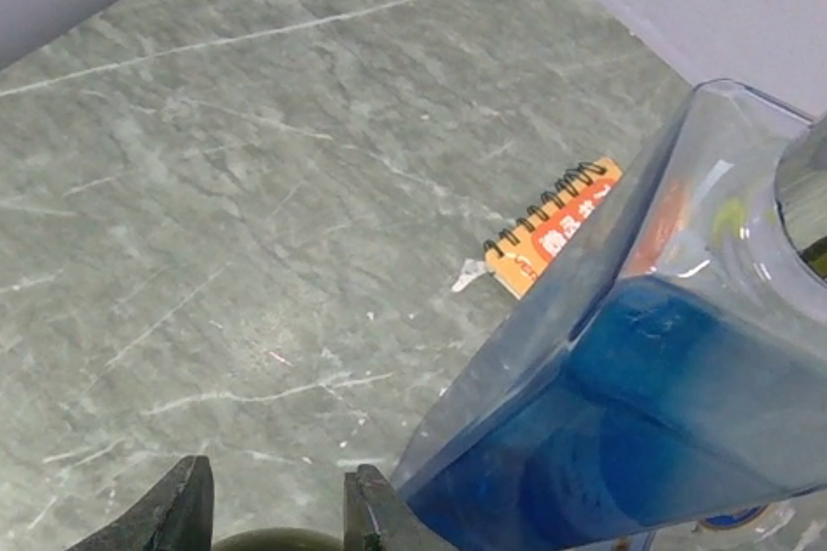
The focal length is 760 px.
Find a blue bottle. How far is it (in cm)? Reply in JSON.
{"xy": [707, 377], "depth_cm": 13.7}
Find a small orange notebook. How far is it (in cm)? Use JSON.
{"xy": [527, 246], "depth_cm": 42.7}
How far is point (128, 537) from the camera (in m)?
0.10
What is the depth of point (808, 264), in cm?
11.6
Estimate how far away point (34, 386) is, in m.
0.40
